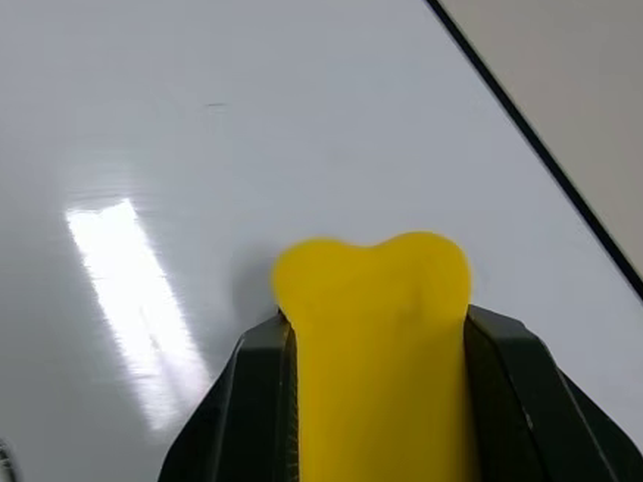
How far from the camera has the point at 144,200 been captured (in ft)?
0.400

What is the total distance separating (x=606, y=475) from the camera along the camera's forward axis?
6.1 cm

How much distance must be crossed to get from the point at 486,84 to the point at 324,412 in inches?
4.43

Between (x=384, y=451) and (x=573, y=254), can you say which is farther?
(x=573, y=254)

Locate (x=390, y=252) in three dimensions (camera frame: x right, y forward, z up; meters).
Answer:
(0.012, 0.098, -0.002)

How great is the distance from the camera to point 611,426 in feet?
0.217

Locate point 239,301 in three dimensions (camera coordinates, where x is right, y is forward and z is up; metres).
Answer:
(-0.017, 0.117, -0.012)

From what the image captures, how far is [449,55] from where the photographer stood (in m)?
0.164

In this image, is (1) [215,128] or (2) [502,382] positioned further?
(1) [215,128]

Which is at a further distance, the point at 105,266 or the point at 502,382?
the point at 105,266

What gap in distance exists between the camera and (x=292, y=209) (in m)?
0.131

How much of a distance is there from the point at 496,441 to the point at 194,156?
0.089 meters

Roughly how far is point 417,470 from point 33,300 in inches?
2.98

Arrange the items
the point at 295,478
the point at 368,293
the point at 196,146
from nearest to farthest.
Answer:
the point at 295,478 → the point at 368,293 → the point at 196,146

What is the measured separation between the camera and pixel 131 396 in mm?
103

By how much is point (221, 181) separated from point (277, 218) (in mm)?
15

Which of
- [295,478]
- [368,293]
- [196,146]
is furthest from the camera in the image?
[196,146]

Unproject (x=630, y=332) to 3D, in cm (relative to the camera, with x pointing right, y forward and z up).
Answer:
(6.6, 12.3, -2.0)

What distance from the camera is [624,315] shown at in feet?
0.413

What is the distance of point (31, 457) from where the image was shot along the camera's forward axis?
9.5cm

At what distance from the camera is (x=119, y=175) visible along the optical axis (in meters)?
0.123
